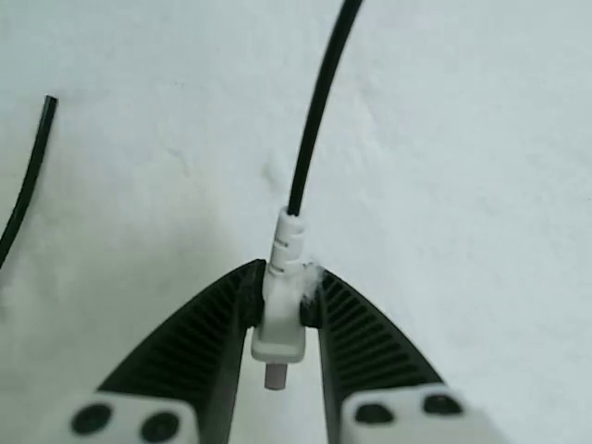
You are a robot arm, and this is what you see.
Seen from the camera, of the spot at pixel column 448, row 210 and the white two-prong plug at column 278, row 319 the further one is the spot at pixel column 448, row 210.
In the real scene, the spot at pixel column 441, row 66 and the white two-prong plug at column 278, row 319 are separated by 0.14m, point to point.
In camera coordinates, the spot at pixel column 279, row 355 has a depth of 0.13m.
